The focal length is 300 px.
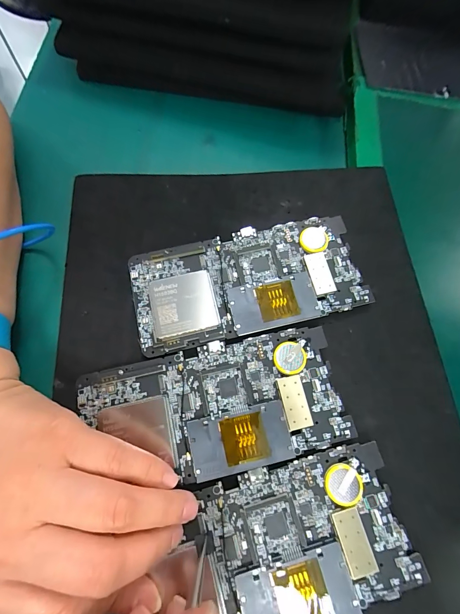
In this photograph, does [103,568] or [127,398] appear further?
[127,398]

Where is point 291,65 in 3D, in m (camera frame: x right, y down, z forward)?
(0.048, -0.190, 0.237)

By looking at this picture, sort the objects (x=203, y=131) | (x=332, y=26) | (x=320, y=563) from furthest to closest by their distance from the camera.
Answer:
1. (x=203, y=131)
2. (x=332, y=26)
3. (x=320, y=563)

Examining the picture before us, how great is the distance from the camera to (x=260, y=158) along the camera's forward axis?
0.29 meters

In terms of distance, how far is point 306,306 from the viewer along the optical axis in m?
0.20

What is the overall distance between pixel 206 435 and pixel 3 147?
0.732ft

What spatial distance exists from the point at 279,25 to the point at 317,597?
342mm

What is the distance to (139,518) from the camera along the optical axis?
132mm

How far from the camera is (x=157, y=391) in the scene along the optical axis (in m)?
0.18

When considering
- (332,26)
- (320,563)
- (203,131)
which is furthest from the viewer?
(203,131)

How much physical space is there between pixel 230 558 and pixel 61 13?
403 mm

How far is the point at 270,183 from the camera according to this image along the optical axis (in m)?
0.23

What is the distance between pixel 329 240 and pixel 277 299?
6.0 cm

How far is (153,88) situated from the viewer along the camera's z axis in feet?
0.90

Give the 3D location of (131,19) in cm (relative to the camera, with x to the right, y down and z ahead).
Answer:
(-7.4, -21.5, 22.5)

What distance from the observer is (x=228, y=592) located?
15.5 cm

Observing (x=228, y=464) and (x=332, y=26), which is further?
(x=332, y=26)

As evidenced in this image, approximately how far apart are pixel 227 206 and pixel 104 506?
0.651 ft

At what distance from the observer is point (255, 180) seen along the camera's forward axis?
24.0 cm

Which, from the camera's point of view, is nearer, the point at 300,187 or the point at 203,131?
the point at 300,187

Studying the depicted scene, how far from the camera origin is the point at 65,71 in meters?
0.26

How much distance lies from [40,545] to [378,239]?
0.26 metres

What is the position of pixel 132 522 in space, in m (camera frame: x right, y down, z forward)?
(-0.042, 0.092, 0.129)
